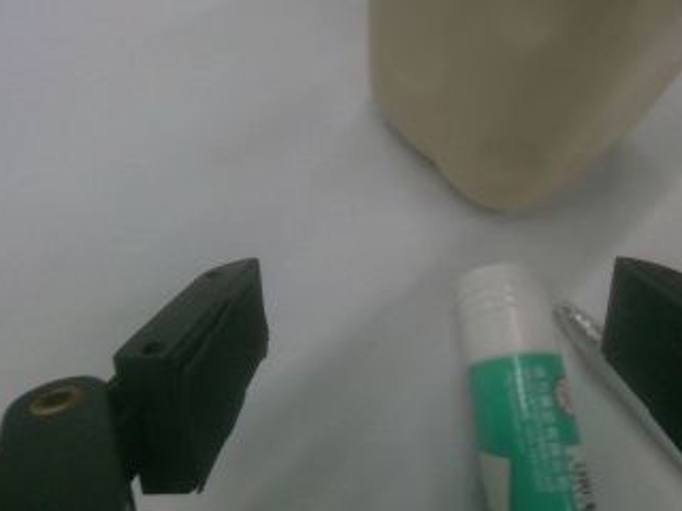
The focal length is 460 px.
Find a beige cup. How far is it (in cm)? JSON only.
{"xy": [525, 86], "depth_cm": 10.5}
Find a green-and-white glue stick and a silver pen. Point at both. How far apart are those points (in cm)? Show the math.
Green-and-white glue stick: at (518, 401), depth ≈ 11.1 cm
Silver pen: at (591, 326), depth ≈ 13.8 cm
Offset across the image ≈ 3.2 cm
Depth offset = 13.8 − 11.1 = 2.7 cm
Distance = √(offset across the image² + depth offset²) = √(3.2² + 2.7²) = 4.2 cm
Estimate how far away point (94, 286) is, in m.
0.14
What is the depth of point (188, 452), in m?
0.07
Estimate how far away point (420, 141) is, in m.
0.15
